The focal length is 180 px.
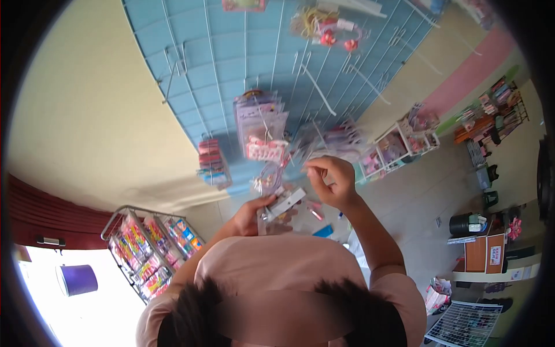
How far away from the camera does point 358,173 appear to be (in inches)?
53.95

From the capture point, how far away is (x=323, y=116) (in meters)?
0.565

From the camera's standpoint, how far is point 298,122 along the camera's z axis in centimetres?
56.5

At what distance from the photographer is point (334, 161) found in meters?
0.266

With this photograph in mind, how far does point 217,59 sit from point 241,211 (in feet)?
1.017

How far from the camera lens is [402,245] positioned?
1.241m

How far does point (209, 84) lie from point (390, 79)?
0.531 meters

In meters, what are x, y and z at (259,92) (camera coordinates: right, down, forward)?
(-0.042, -0.189, 0.354)

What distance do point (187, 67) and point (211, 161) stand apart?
0.268 metres

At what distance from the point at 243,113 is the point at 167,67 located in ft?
0.601

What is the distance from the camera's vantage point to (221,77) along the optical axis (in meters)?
0.301

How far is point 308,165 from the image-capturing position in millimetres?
273

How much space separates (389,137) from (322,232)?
0.852 meters

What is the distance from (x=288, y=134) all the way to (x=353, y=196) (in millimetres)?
311

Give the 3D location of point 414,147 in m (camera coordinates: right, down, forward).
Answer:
(0.729, -0.172, 0.743)

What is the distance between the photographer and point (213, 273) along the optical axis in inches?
7.54

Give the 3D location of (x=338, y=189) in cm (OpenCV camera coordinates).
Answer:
(9.7, 1.6, 27.6)

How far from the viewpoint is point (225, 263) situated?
20.9 cm
